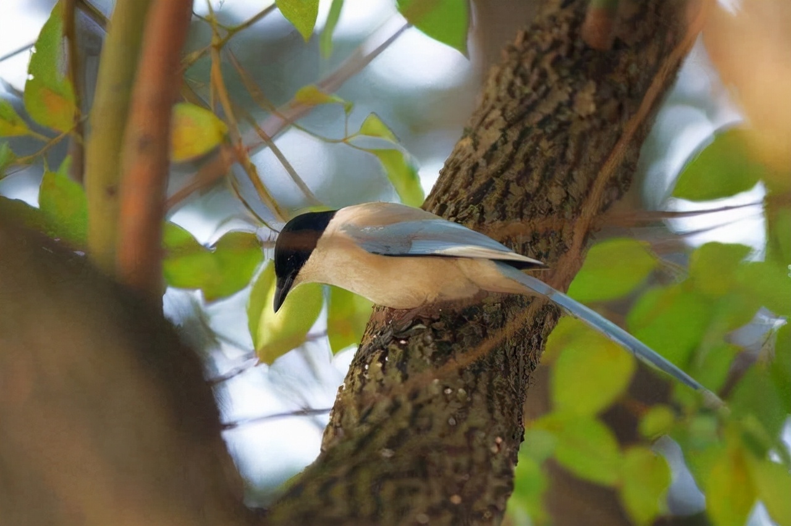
the depth at the bird perched on branch located at (423,268) in inches? ~26.3 inches
Length of the bird perched on branch located at (423,268) in inches? ~12.1 inches
Quick check: the green leaf located at (282,321) wider than 0.8 inches? Yes or no? Yes
What's the distance to the green leaf located at (282,321) from the camera position in inches? ~25.7 inches
To grasp the bird perched on branch located at (423,268), what opening width is needed in inches? ~2.4 inches
